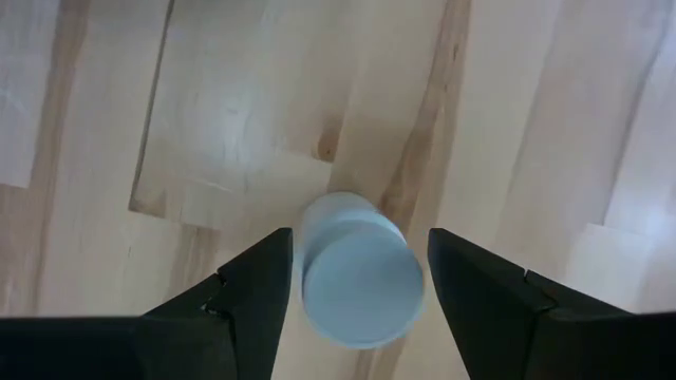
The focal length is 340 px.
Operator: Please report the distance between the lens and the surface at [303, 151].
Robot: 163 millimetres
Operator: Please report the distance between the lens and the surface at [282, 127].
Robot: 161 millimetres
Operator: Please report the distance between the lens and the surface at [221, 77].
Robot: 156 millimetres
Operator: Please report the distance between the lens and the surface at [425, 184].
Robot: 169 millimetres
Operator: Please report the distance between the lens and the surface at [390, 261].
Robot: 97 millimetres
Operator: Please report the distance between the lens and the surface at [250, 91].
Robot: 158 millimetres
